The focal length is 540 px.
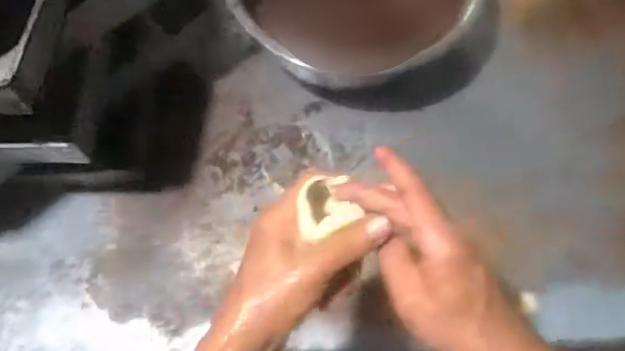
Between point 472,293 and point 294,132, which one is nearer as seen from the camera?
point 472,293

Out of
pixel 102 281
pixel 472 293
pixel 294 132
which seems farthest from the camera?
pixel 294 132

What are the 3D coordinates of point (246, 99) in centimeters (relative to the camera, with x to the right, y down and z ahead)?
(-9.4, -11.3, 79.8)

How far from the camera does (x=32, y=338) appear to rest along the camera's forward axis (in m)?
0.68

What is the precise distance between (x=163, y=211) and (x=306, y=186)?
1.221 ft

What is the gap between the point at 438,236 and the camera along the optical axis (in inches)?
14.03

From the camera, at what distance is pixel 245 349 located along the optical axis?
1.195 ft

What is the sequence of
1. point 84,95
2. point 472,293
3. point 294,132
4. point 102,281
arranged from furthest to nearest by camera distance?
point 294,132, point 102,281, point 84,95, point 472,293

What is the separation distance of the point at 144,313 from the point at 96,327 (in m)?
0.06

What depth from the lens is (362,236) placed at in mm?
378

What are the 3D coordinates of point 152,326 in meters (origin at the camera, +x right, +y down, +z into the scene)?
(-0.191, 0.181, 0.675)

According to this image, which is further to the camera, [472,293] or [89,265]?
[89,265]

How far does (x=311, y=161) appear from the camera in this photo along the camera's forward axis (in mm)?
763

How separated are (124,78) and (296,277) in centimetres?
41.2

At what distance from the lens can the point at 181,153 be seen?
0.74 meters

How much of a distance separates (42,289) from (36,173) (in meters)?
0.14

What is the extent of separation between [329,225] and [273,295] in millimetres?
61

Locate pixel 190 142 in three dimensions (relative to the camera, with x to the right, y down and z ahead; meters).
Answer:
(-0.166, -0.047, 0.758)

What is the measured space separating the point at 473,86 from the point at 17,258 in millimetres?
670

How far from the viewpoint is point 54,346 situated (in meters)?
0.67

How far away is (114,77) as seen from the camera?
2.149ft

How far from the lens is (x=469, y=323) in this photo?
13.67 inches

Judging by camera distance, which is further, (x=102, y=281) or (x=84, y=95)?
(x=102, y=281)
